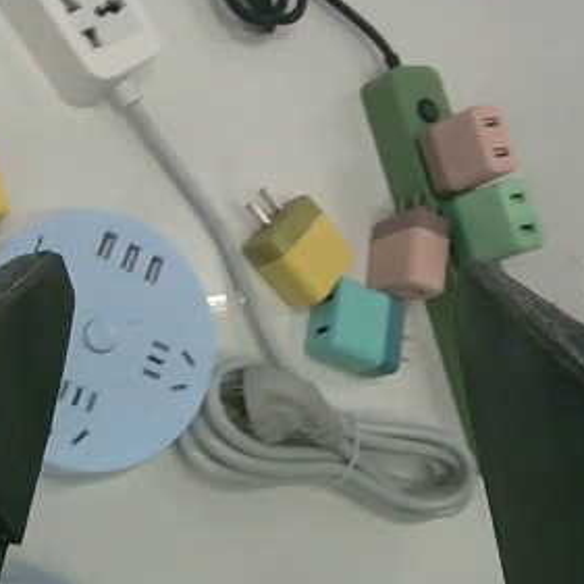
Prompt: Slicing the image top to bottom at a point between the green cube at (495, 219) and the plug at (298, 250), would the green cube at (495, 219) be in the right or left half?
(A) right
(B) left
Response: (A) right

Prompt: Asked to hand over the right-hand one of the two as seen in the picture, which would you give, the green cube at (495, 219) or the plug?
(A) the green cube
(B) the plug
Response: (A) the green cube

